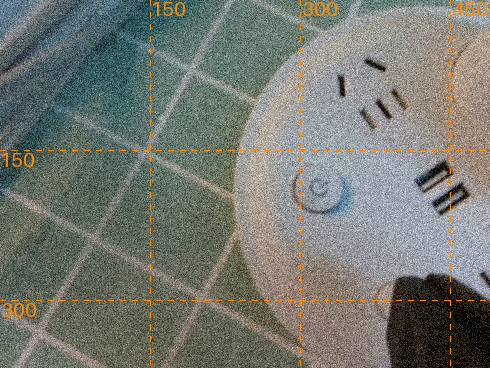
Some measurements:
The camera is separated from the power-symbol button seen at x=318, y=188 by 5.6 inches.
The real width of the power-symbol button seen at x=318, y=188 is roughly 0.6 inches.
